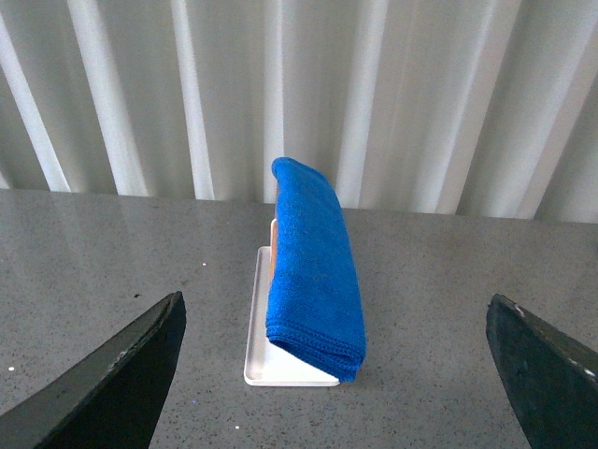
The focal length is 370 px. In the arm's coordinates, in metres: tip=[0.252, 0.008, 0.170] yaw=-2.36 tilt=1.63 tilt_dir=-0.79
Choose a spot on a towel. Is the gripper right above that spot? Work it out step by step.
Towel: pixel (313, 267)
Going straight down, the gripper lands: below the picture
Gap right in the picture ~ 0.010 m
Gap up in the picture ~ 0.223 m
Picture right, in the arm's axes = (cos(yaw), sin(yaw)) = (cos(-2.36), sin(-2.36)) = (-0.710, -0.704)
Picture up, in the arm's axes = (-sin(yaw), cos(yaw)) = (0.704, -0.710)
Move = gap right * picture right + gap up * picture up = 0.010 * (-0.710, -0.704) + 0.223 * (0.704, -0.710) = (0.150, -0.165) m
New position = tip + move = (0.252, 0.008) + (0.150, -0.165) = (0.402, -0.157) m
Distance to move = sqrt(0.150**2 + (-0.165)**2) = 0.223 m
Lined up (within 0.02 m)? 0.223 >= 0.02, so no
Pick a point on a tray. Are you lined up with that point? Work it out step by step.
Tray: pixel (257, 351)
Going straight down, the gripper lands: below the picture
Gap right in the picture ~ -0.049 m
Gap up in the picture ~ 0.246 m
Picture right, in the arm's axes = (cos(yaw), sin(yaw)) = (cos(-2.36), sin(-2.36)) = (-0.710, -0.704)
Picture up, in the arm's axes = (-sin(yaw), cos(yaw)) = (0.704, -0.710)
Move = gap right * picture right + gap up * picture up = -0.049 * (-0.710, -0.704) + 0.246 * (0.704, -0.710) = (0.208, -0.140) m
New position = tip + move = (0.252, 0.008) + (0.208, -0.140) = (0.460, -0.132) m
Distance to move = sqrt(0.208**2 + (-0.140)**2) = 0.251 m
Lined up (within 0.02 m)? 0.251 >= 0.02, so no
